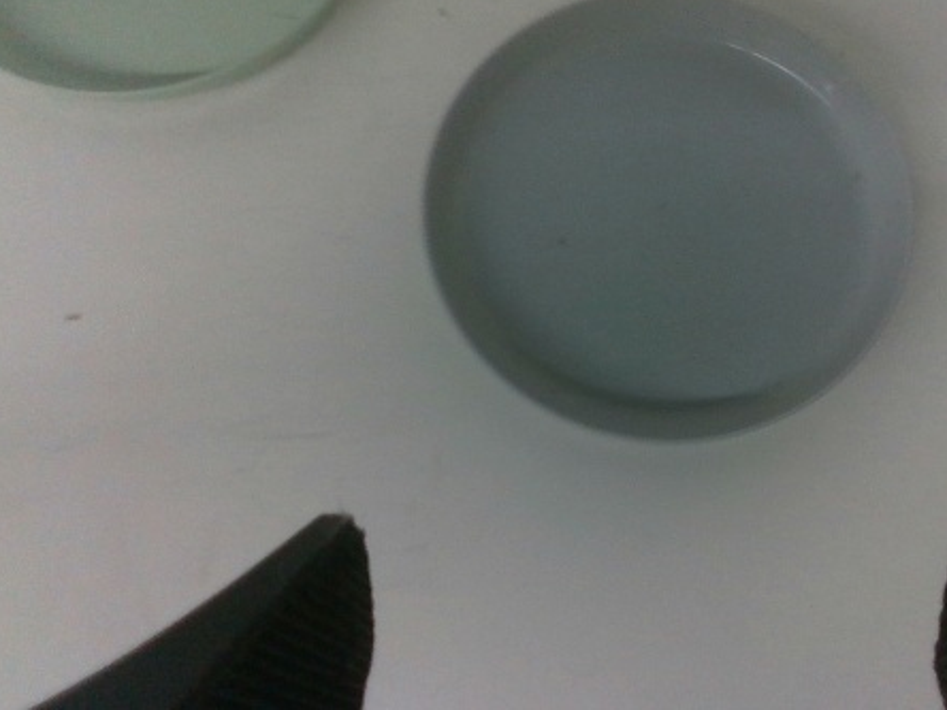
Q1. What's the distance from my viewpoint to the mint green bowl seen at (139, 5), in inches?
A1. 16.2in from the camera.

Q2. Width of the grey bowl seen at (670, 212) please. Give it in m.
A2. Best guess: 0.190m.

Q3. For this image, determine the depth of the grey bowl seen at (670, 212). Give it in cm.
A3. Somewhere near 39.2cm.

